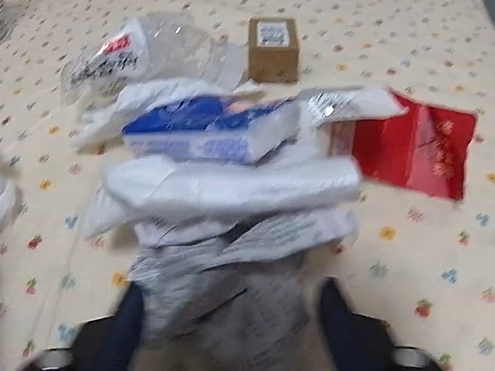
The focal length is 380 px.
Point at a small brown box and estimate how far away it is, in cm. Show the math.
Pixel: (273, 50)
Edges: (247, 50), (299, 50)
Apparent size = 299 − 247 = 52 px
Real size ≈ 3.1 cm
Depth = focal length × real size / apparent size = 380 × 3.1 / 52 = 22.7 cm
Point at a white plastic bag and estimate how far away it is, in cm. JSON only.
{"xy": [231, 185], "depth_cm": 10.7}
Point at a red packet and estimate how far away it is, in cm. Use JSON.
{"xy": [417, 151], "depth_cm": 16.9}
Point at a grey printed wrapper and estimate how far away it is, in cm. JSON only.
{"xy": [237, 308], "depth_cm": 10.7}
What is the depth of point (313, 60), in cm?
25.3
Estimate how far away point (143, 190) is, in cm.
11.2
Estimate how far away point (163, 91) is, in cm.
18.7
